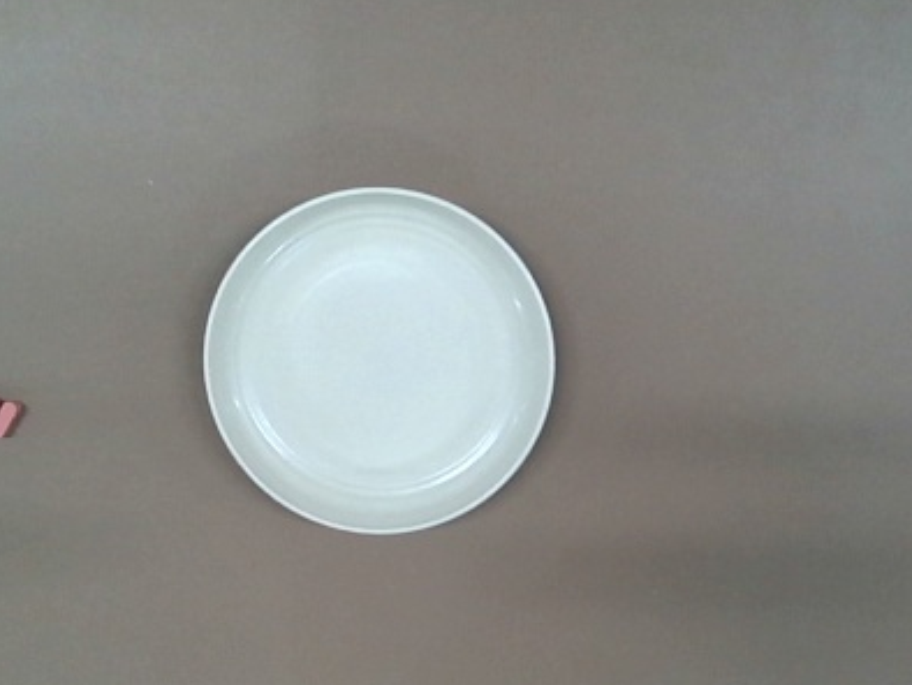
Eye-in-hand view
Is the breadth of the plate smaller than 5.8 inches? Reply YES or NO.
NO.
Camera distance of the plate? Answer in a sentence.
Relative to the camera, the plate sits at a depth of 20.6 inches.
